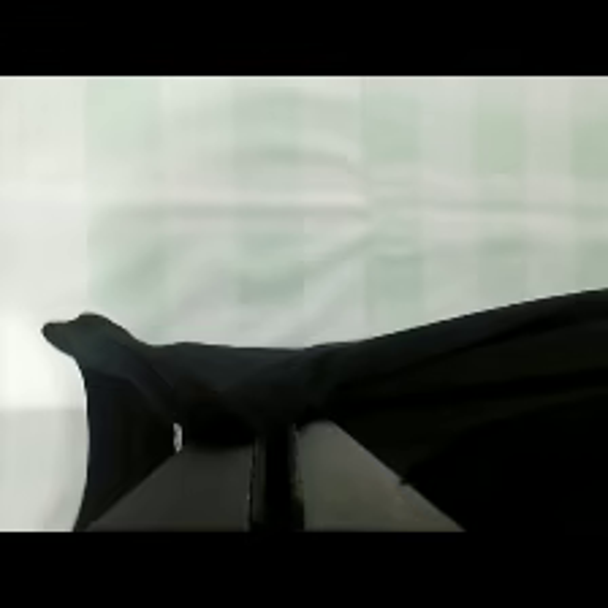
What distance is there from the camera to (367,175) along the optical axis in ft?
1.225

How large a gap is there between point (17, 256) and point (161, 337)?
79 millimetres

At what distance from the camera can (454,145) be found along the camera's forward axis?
15.42 inches

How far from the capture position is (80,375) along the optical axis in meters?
0.323

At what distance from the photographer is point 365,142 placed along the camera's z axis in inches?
14.68

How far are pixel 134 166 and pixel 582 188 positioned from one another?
11.15 inches

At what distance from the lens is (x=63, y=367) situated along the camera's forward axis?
32.0 cm

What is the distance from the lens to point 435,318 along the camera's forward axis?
38.5 cm

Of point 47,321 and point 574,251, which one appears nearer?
point 47,321

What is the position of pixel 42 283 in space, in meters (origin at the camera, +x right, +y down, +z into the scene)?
(-0.117, -0.015, 0.317)

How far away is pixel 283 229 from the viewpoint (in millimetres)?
357

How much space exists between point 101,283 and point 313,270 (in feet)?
0.373

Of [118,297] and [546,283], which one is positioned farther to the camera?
[546,283]

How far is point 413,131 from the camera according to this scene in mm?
383

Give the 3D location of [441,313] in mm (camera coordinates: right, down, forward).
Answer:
(93, -1, 387)

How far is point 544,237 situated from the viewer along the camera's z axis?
411 millimetres

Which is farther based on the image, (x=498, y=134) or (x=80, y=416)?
(x=498, y=134)

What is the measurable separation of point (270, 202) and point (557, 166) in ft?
0.639

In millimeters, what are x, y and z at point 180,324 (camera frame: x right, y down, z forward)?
(-53, 5, 338)

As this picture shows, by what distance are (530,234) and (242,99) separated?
19.7 centimetres

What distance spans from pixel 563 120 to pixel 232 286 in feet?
0.801
